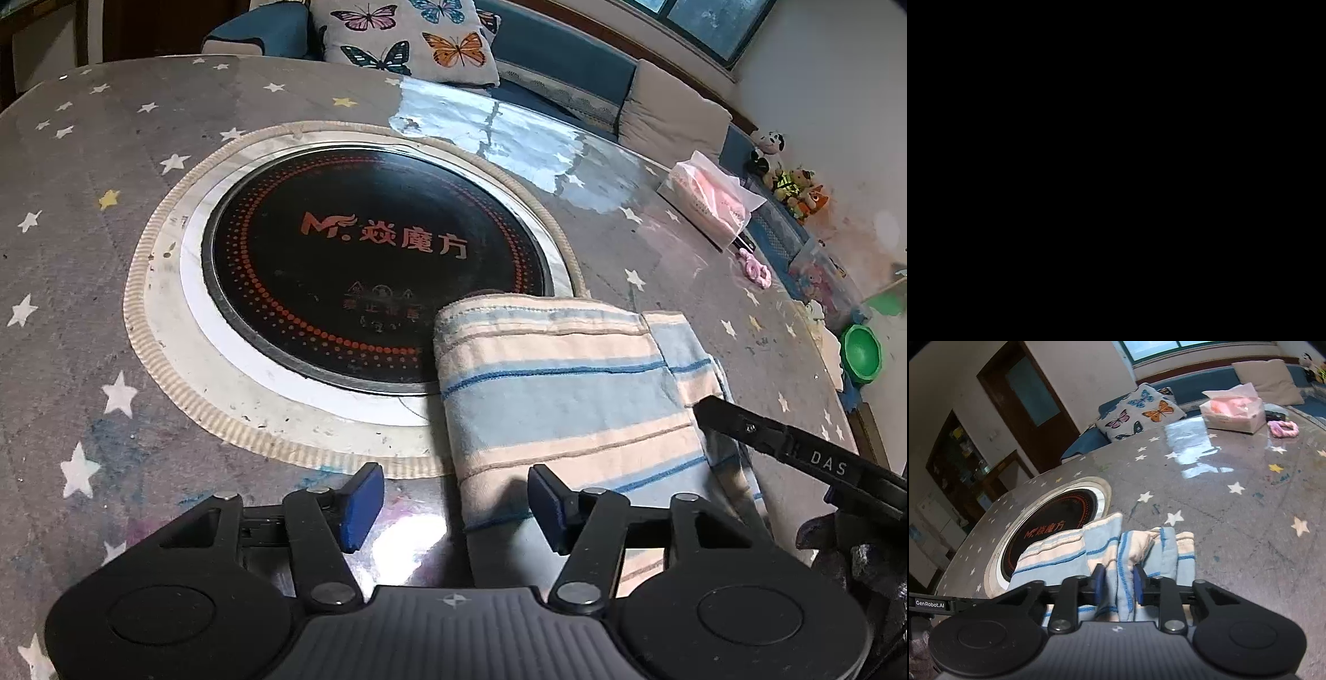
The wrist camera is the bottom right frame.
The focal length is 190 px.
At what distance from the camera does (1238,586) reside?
0.419 ft

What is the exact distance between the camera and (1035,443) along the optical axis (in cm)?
235.5

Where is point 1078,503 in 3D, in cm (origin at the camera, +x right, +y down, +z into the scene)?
(-7.4, -3.7, 36.7)

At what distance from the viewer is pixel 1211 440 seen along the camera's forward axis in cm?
31.3

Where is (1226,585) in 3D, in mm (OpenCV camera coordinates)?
(89, 52, 134)

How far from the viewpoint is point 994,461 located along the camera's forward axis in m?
2.449

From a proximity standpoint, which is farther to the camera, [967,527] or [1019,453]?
[967,527]

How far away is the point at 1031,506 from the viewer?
1.561ft

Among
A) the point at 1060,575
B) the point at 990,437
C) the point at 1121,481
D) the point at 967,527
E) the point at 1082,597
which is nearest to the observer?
the point at 1082,597

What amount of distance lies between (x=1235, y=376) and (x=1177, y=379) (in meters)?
0.548

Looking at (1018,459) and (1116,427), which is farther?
(1018,459)

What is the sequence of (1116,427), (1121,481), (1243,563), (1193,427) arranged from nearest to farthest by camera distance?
(1243,563) → (1121,481) → (1193,427) → (1116,427)

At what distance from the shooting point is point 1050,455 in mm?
2451

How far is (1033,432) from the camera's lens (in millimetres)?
2293

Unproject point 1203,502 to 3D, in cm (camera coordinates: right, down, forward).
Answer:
(10.2, -2.4, 21.4)

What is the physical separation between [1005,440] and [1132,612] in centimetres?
283.1

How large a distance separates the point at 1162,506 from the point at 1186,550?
0.087 m

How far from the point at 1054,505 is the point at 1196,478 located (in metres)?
0.298

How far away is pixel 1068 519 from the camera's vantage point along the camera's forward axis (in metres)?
0.340

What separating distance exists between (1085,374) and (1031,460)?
1.364 meters

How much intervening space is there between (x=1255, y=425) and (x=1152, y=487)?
0.245 meters

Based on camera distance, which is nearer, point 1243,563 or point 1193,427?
point 1243,563

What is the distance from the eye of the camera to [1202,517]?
197mm
